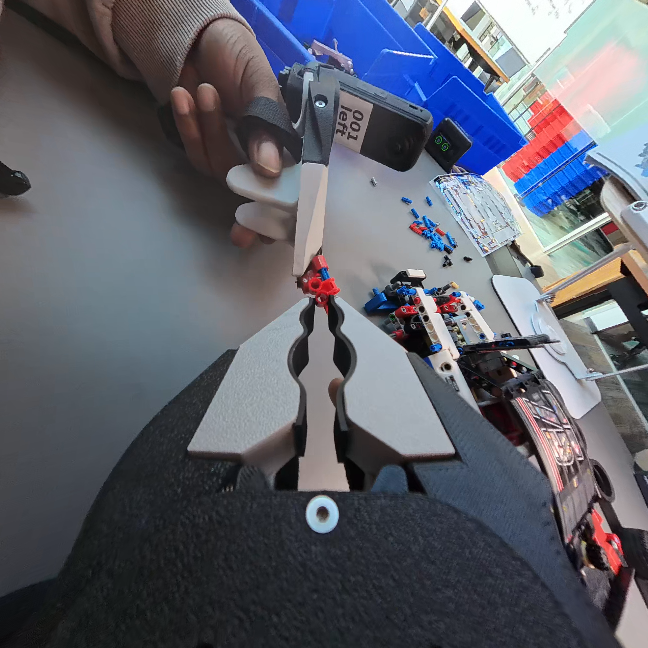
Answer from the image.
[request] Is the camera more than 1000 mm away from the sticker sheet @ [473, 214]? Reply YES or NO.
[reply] NO
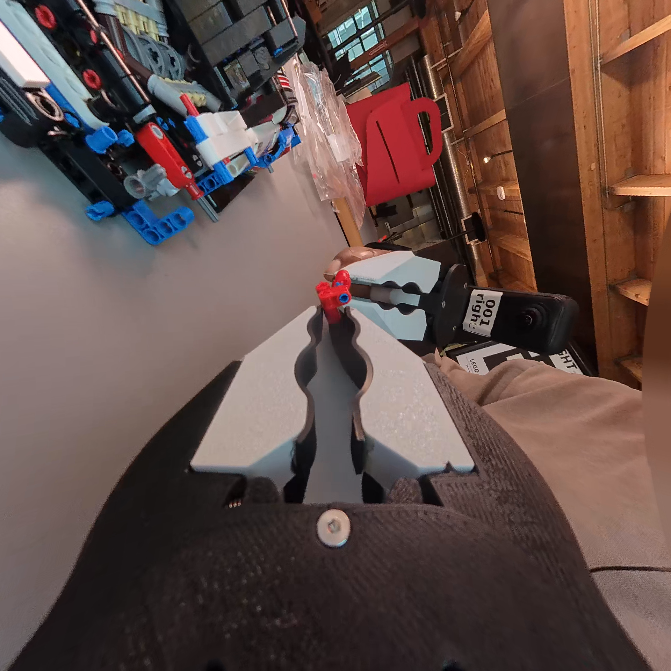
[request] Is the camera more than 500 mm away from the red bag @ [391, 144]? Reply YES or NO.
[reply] YES
